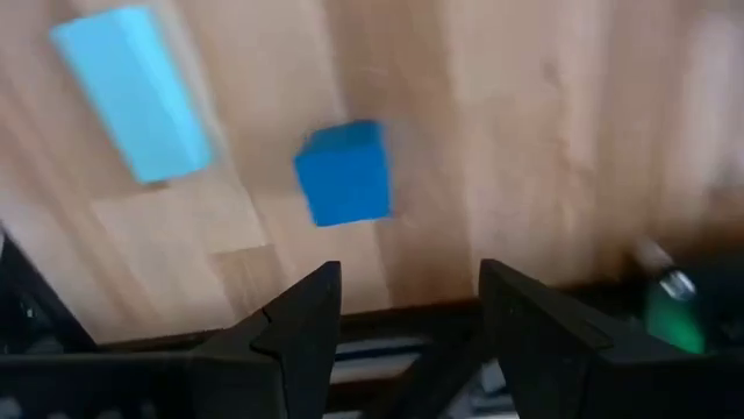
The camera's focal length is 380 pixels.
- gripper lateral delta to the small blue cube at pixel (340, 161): 24 millimetres to the left
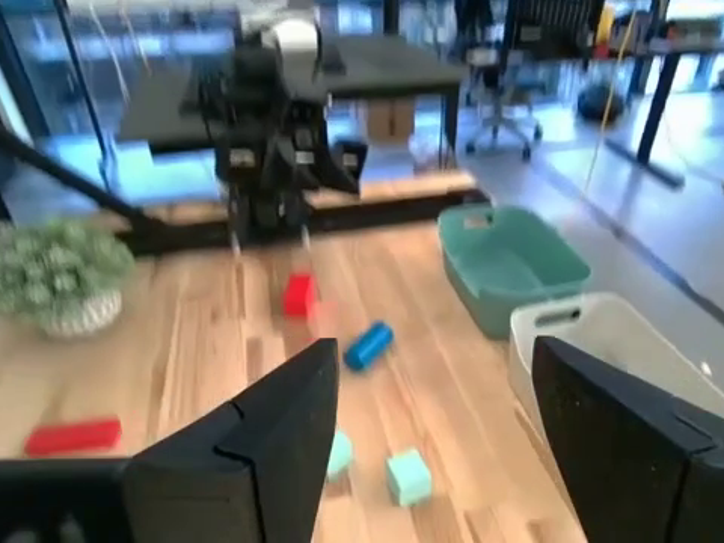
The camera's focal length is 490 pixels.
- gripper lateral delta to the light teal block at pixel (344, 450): 57 millimetres to the left
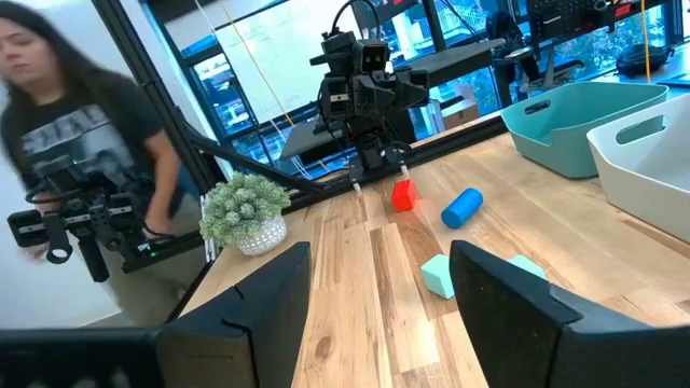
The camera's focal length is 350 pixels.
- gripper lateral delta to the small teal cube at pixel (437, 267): 77 millimetres to the right
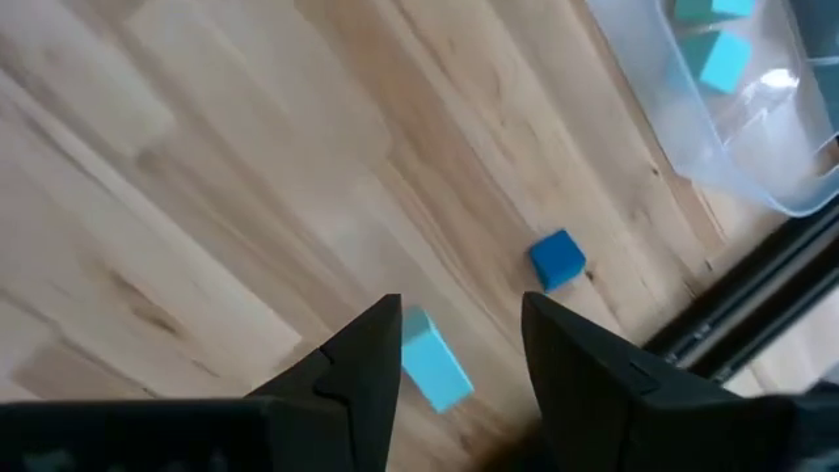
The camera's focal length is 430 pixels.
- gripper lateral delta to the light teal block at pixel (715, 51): 165 millimetres to the right
